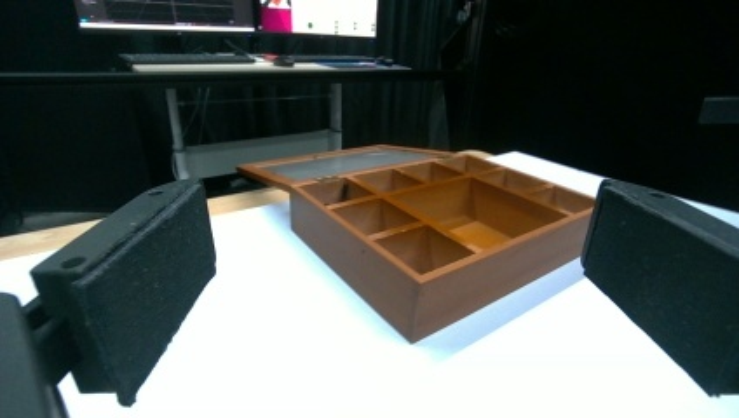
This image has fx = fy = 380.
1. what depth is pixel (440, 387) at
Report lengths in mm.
Depth: 228 mm.
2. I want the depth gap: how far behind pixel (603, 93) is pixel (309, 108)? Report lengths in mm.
Pixel (309, 108) is 1195 mm farther back.
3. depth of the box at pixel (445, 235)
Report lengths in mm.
The box at pixel (445, 235) sits about 301 mm away.
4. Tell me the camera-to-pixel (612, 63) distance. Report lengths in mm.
About 1041 mm.
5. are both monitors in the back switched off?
no, they're on
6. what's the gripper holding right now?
nothing
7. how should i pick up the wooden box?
grip it by its sturdy outer walls and keep it level, taking care not to strain the open lid.
